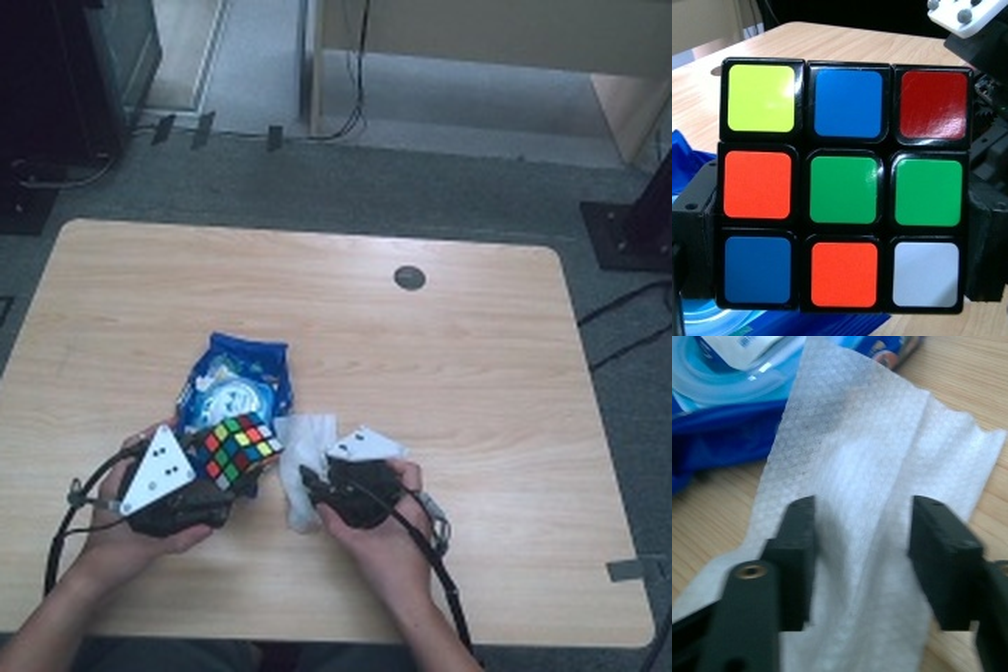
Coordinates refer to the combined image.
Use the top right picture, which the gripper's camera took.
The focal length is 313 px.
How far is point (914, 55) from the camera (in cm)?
44.5
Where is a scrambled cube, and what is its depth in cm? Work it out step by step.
Position in the image: (845, 181)
Opposite edges: (718, 182), (965, 190)
Size in pixels = √((965 − 718)² + (190 − 182)²) = 247 px
True size ≈ 6.0 cm
Depth = focal length × true size ÷ size in pixels = 313 × 6.0 ÷ 247 = 7.6 cm
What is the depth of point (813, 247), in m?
0.078
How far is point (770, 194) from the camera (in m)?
0.078
